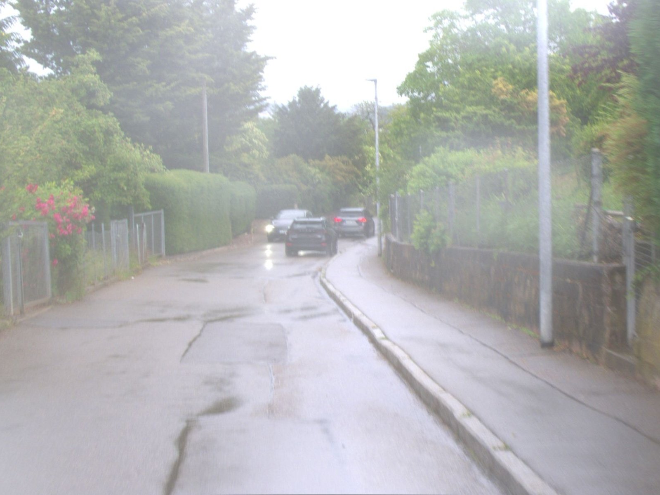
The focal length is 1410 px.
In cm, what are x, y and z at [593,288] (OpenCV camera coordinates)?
(259, 40, 1394)

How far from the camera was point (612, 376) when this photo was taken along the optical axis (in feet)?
38.8

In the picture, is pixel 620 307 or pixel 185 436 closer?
pixel 185 436

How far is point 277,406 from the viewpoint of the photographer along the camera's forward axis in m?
11.5

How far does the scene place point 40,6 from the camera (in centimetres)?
5810

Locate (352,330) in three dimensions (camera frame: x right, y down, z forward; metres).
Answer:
(0.30, 1.08, 18.53)

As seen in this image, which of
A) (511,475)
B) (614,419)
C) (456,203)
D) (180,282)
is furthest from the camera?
(180,282)

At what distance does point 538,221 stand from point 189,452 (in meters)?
8.57

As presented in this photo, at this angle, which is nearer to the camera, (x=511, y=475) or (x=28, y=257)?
(x=511, y=475)

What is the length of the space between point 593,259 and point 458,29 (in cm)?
5805

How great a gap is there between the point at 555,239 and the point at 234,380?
3.64m

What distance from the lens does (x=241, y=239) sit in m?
56.9

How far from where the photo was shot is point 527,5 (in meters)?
65.9

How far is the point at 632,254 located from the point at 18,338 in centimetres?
789

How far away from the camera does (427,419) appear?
428 inches

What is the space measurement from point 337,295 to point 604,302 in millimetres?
13416

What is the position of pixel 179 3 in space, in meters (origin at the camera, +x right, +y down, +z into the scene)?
(-6.16, -9.95, 57.84)

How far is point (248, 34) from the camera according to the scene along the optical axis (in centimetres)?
6781

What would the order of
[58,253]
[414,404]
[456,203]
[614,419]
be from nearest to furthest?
[614,419], [414,404], [58,253], [456,203]

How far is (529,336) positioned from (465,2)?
5279 centimetres

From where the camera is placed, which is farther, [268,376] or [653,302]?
[268,376]

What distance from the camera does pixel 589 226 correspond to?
15218mm

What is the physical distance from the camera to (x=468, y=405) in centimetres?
1052
